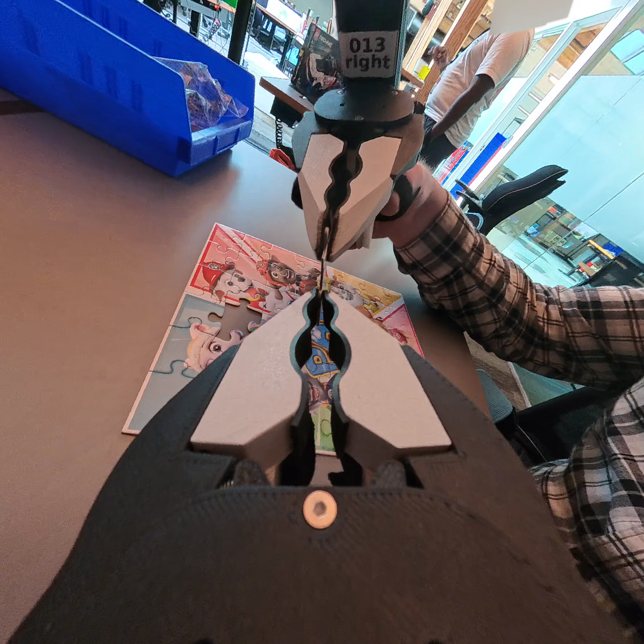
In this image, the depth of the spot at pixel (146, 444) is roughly 6 centimetres.
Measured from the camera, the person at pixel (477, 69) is 143 centimetres away.
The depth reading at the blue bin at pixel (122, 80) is 25 centimetres.
